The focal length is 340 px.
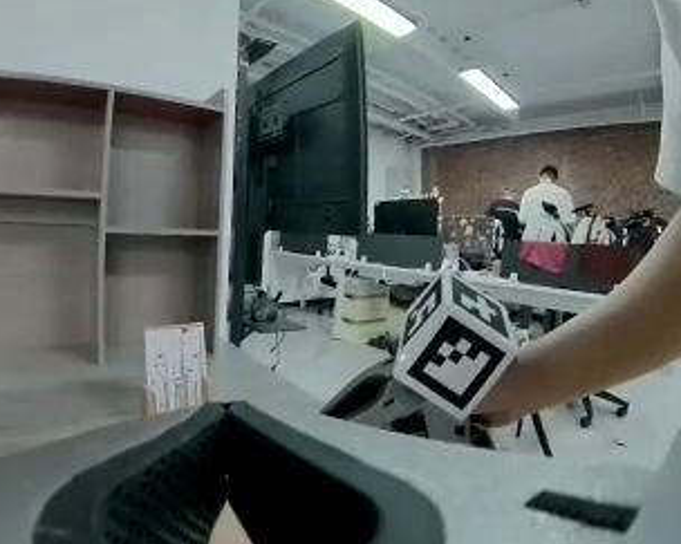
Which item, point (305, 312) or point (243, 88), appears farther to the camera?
point (305, 312)

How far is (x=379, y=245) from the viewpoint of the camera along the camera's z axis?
2.96 metres

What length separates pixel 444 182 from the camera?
18.408 feet

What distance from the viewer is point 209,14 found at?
71.1cm

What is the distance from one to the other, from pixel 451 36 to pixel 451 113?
176.0 cm

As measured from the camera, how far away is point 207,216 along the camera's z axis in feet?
2.38

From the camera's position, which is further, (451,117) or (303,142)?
(451,117)

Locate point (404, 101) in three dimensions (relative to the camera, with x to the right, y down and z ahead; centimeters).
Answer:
(96.5, -225.4, 443.1)

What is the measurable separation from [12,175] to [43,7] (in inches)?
15.97

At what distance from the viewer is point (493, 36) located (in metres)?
3.01

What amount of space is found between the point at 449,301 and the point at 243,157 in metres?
1.20

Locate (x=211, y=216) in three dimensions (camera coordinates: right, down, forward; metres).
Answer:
(-0.284, -0.126, 0.712)

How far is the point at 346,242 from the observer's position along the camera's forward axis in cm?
337.6

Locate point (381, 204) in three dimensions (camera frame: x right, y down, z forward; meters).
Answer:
(0.371, -0.576, 3.013)

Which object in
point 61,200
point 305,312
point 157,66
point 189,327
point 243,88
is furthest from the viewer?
point 305,312

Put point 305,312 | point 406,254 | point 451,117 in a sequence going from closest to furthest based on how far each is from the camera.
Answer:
point 406,254 → point 305,312 → point 451,117

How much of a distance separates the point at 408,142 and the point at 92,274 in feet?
17.95

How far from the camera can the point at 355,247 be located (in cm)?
323.7

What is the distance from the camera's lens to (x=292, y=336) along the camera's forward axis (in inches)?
130.67

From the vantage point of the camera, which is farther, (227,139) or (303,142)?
(303,142)

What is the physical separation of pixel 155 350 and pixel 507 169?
5688mm

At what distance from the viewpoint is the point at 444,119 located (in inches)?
198.46

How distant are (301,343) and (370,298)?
77.4 cm
